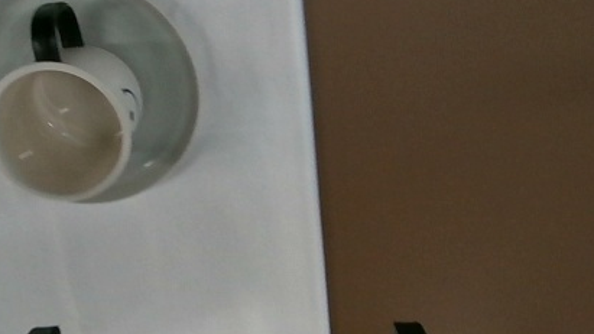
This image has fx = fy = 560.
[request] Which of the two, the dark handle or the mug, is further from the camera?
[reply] The mug
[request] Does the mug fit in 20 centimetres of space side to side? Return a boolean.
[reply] True
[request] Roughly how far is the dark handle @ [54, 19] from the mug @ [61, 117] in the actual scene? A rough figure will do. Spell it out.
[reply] Twelve centimetres
